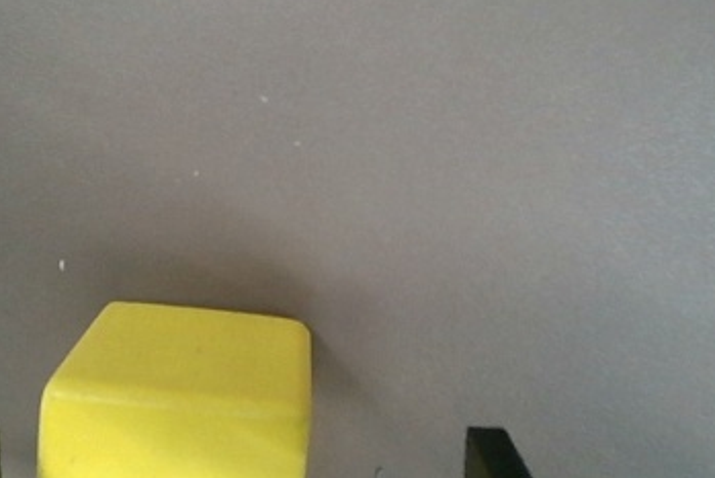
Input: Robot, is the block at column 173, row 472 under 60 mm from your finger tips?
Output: yes
